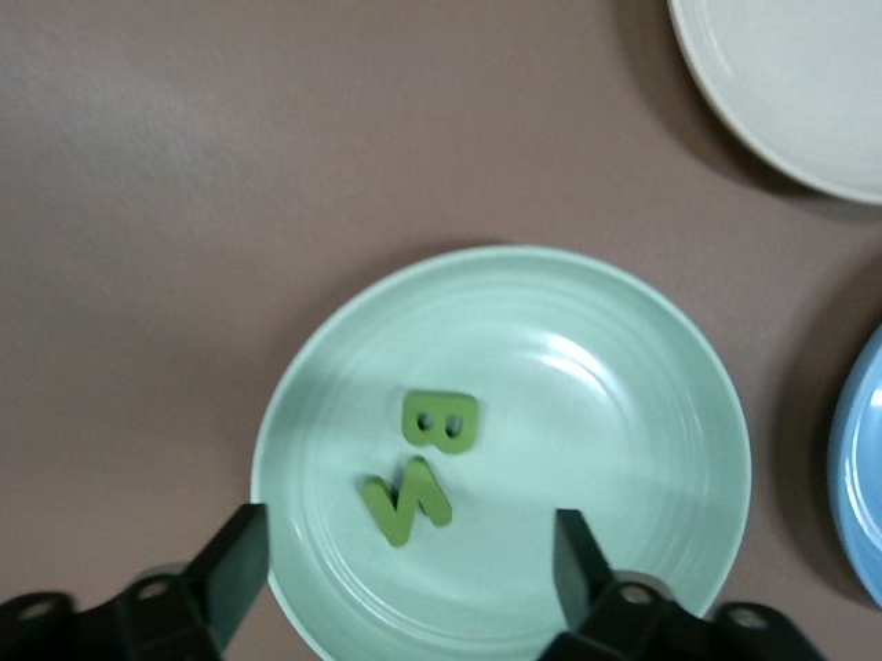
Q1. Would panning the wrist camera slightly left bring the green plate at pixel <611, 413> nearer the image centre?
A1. no

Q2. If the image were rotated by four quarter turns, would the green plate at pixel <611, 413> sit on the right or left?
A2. right

